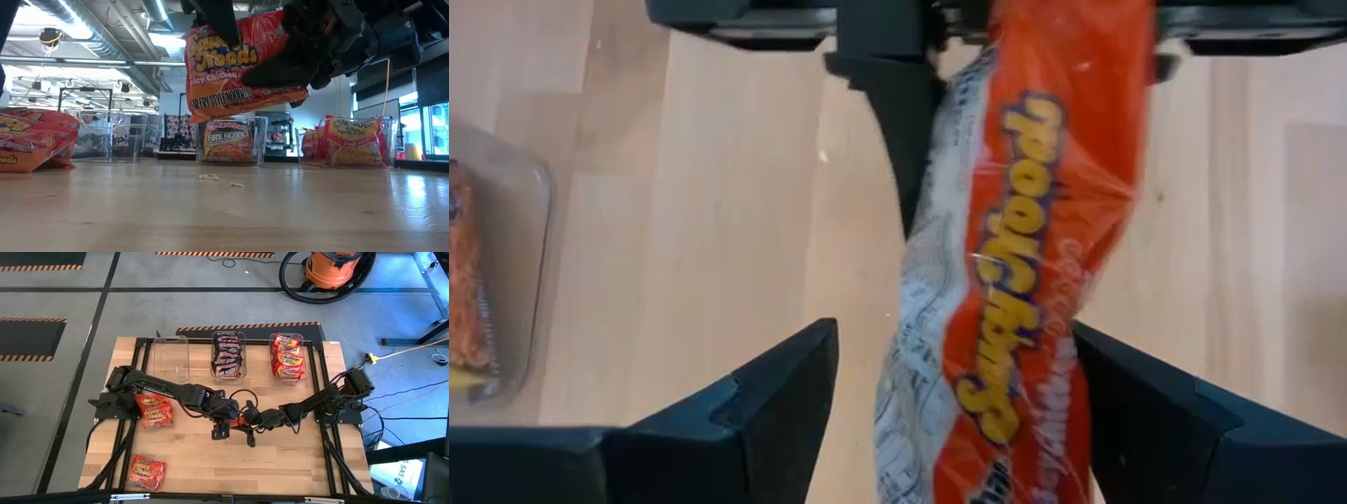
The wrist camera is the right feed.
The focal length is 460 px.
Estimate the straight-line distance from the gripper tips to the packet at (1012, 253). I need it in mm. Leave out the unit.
38

